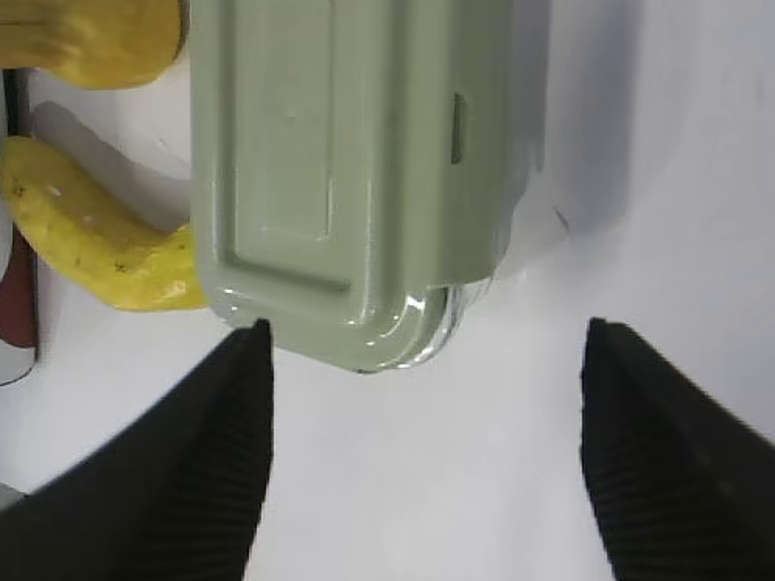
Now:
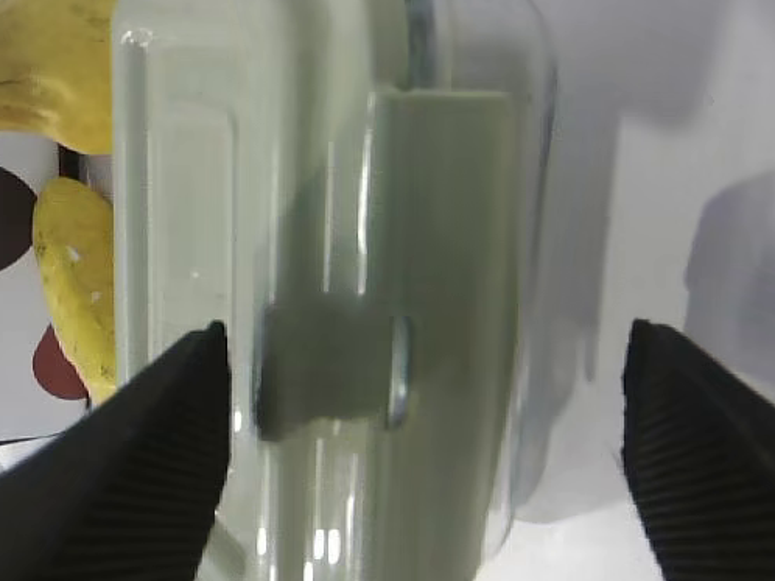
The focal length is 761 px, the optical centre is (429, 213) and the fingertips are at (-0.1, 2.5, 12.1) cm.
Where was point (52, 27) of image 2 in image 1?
out of view
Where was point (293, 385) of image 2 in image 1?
[391, 150]
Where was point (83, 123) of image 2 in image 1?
[99, 57]
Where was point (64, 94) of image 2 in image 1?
[86, 32]
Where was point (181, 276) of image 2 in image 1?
[276, 120]
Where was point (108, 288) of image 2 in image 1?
[96, 212]
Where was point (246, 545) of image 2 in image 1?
[350, 278]
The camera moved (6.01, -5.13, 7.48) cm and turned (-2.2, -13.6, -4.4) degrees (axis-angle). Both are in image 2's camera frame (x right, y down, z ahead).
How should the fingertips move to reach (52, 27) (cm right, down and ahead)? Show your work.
Same point in image 1: out of view, so can't triangulate
Estimated depth ~ 23.5 cm
Right of the camera = (x - centre x) * depth / focal length = (52 - 429) * 23.5 / 761 = -11.6 cm
Down from the camera = (y - centre y) * depth / focal length = (27 - 213) * 23.5 / 761 = -5.7 cm
From the fingertips = (right, down, depth) - fingertips = (-11.6, -5.7, 23.5) - (-0.1, 2.5, 12.1) = (-11.5, -8.2, 11.4) cm
If I closed now, would that point be between the fingertips? no
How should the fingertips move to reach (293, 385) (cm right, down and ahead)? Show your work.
Same point in image 1: (391, 150)
Lens distortion: small
Corrected for the turn = (391, 150) rotated by (2.2, 13.6, 4.4) degrees = (580, 123)
Parallax in x = 580 - 293 = 287 px
Pixels from centre = 580 - 429 = 151 px
Depth = (focal length * move right - pixels from centre * move ahead) / parallax = (761 * 6.01 - 151 * 7.48) / 287 = (4573.61 - 1129.48) / 287 = 3444.13 / 287 = 12.0 cm
Right of the camera = (x - centre x) * depth / focal length = (293 - 429) * 12.0 / 761 = -2.1 cm
Down from the camera = (y - centre y) * depth / focal length = (385 - 213) * 12.0 / 761 = 2.7 cm
From the fingertips = (right, down, depth) - fingertips = (-2.1, 2.7, 12.0) - (-0.1, 2.5, 12.1) = (-2.0, 0.2, -0.1) cm
If I closed now, would that point be between the fingertips? maybe
